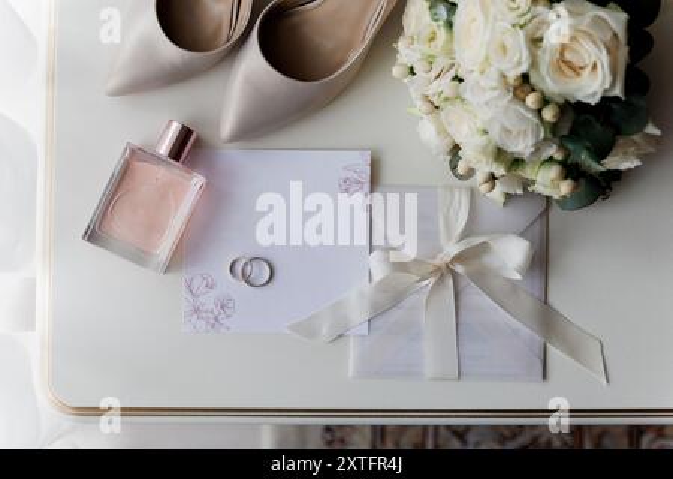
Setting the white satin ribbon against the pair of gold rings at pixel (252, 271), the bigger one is the white satin ribbon.
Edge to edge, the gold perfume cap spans 23 mm.
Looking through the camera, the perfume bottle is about 768 mm away.
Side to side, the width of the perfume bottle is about 62 mm.
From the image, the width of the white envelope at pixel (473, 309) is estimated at 160 mm.
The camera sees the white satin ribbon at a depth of 781 mm.
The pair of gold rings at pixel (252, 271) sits 784 mm from the camera.
